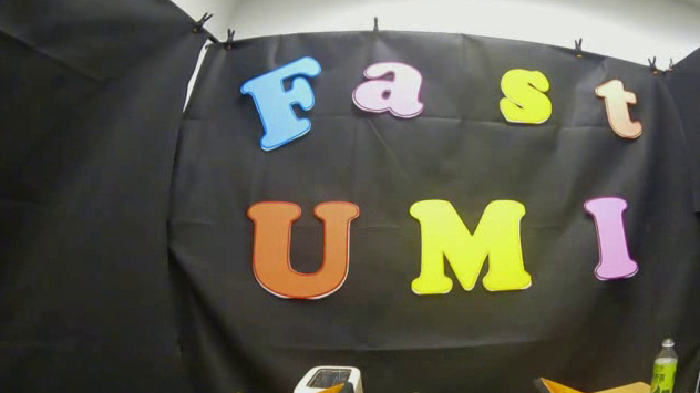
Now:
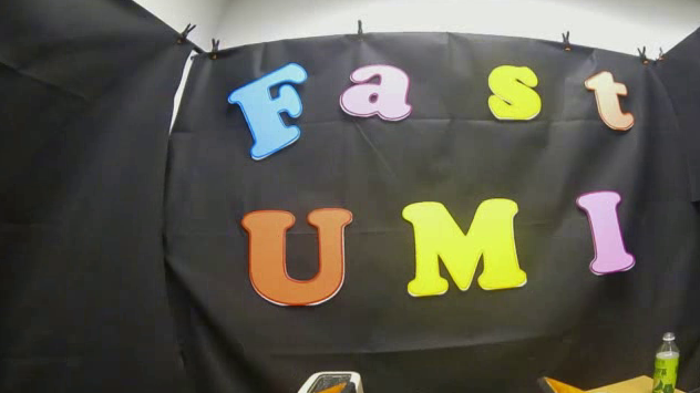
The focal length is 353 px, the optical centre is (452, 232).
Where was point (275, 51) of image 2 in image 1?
[289, 44]
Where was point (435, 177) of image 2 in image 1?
[444, 176]
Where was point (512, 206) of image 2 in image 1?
[519, 208]
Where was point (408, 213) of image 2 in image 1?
[415, 210]
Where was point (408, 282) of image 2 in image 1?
[412, 280]
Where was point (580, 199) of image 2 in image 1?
[587, 204]
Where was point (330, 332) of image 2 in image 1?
[331, 327]
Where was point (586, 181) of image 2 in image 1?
[593, 186]
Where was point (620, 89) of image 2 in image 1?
[630, 97]
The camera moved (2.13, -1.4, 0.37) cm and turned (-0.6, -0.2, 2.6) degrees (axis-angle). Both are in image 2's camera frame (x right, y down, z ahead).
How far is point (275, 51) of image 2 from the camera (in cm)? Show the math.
Same point in image 1: (289, 44)
Lens distortion: too large to triangulate
Estimated depth ≈ 99.4 cm
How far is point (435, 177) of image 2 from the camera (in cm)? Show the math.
Same point in image 1: (444, 176)
Lens distortion: too large to triangulate
Estimated depth ≈ 100.2 cm
